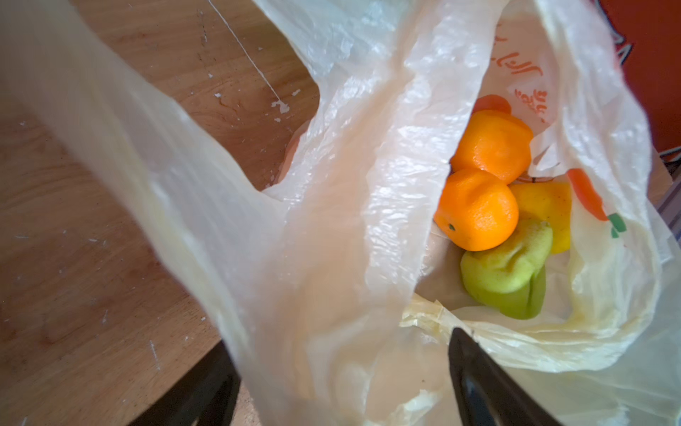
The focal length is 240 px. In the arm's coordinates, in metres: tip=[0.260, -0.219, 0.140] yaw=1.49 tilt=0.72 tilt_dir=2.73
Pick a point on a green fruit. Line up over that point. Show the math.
Green fruit: pixel (502, 272)
Going straight down, the gripper lands at: (304, 297)
Gap right in the picture ≈ 0.163 m
Gap up in the picture ≈ 0.018 m
Picture right, in the arm's axes = (cos(yaw), sin(yaw)) = (cos(1.49), sin(1.49)) = (0.081, 0.997)
Picture up, in the arm's axes = (-sin(yaw), cos(yaw)) = (-0.997, 0.081)
Move = gap right * picture right + gap up * picture up = 0.163 * (0.081, 0.997) + 0.018 * (-0.997, 0.081) = (-0.005, 0.164) m
Goal = tip + move = (0.260, -0.219) + (-0.005, 0.164) = (0.255, -0.055) m
Length of the move = sqrt((-0.005)^2 + 0.164^2) = 0.164 m
Lined up already (within 0.02 m)? 0.164 >= 0.02, so no
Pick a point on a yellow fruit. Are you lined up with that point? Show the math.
Yellow fruit: pixel (544, 200)
Going straight down, the gripper lands at: (304, 297)
Gap right in the picture ≈ 0.202 m
Gap up in the picture ≈ 0.077 m
Picture right, in the arm's axes = (cos(yaw), sin(yaw)) = (cos(1.49), sin(1.49)) = (0.081, 0.997)
Picture up, in the arm's axes = (-sin(yaw), cos(yaw)) = (-0.997, 0.081)
Move = gap right * picture right + gap up * picture up = 0.202 * (0.081, 0.997) + 0.077 * (-0.997, 0.081) = (-0.060, 0.208) m
Goal = tip + move = (0.260, -0.219) + (-0.060, 0.208) = (0.200, -0.011) m
Length of the move = sqrt((-0.060)^2 + 0.208^2) = 0.216 m
Lined up (within 0.02 m)? 0.216 >= 0.02, so no
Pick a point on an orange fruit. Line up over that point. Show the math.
Orange fruit: pixel (476, 215)
Going straight down, the gripper lands at: (304, 297)
Gap right in the picture ≈ 0.133 m
Gap up in the picture ≈ 0.063 m
Picture right, in the arm's axes = (cos(yaw), sin(yaw)) = (cos(1.49), sin(1.49)) = (0.081, 0.997)
Picture up, in the arm's axes = (-sin(yaw), cos(yaw)) = (-0.997, 0.081)
Move = gap right * picture right + gap up * picture up = 0.133 * (0.081, 0.997) + 0.063 * (-0.997, 0.081) = (-0.052, 0.138) m
Goal = tip + move = (0.260, -0.219) + (-0.052, 0.138) = (0.208, -0.081) m
Length of the move = sqrt((-0.052)^2 + 0.138^2) = 0.147 m
Lined up already (within 0.02 m)? 0.147 >= 0.02, so no
